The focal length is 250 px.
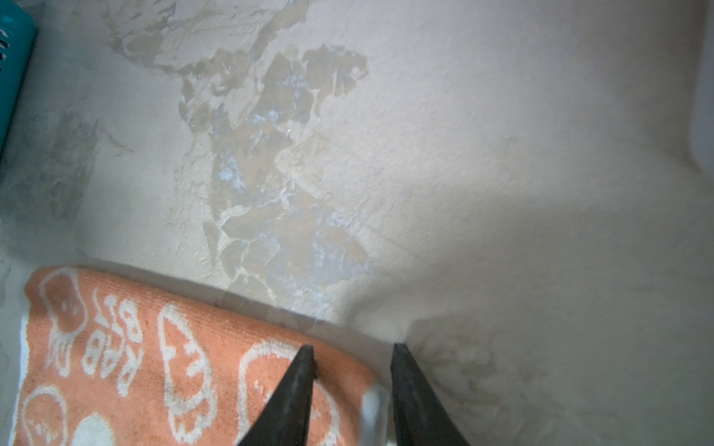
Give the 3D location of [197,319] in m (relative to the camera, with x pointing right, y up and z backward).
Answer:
(-0.076, -0.046, -0.123)

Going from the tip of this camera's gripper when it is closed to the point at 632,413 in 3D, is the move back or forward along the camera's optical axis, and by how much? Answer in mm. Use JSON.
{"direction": "back", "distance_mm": 19}

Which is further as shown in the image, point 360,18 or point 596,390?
point 360,18

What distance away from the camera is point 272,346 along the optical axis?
0.351 ft

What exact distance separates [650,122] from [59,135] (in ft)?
1.239

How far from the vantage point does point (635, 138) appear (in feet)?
0.270

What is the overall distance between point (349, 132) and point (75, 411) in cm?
23.4

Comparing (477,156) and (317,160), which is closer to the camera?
(477,156)

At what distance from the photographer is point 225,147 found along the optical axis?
14.6cm

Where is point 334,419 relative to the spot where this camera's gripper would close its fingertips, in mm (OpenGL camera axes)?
(-6, -21, -2)

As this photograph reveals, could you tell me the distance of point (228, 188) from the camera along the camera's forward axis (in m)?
0.142

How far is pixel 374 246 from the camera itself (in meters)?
0.108

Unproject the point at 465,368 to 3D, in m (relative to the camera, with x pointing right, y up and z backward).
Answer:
(0.041, -0.051, -0.091)

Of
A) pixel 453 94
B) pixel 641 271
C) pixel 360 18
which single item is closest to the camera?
pixel 641 271

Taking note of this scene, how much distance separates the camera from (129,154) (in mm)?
178

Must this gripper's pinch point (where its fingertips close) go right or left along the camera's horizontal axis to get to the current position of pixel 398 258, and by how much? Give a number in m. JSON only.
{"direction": "right", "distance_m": 0.020}

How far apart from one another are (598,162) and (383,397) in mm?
108

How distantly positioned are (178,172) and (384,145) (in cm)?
13.2

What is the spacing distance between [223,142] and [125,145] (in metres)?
0.094

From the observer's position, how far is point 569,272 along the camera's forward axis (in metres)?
0.084

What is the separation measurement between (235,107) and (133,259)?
11.4 cm

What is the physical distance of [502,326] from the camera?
0.292ft

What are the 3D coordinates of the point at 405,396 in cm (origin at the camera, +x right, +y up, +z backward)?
(1.5, -4.9, -7.4)

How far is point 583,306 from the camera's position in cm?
8.2

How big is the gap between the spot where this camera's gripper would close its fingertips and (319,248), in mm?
47

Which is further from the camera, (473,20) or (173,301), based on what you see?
(173,301)

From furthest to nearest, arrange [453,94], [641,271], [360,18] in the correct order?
[360,18] > [453,94] > [641,271]
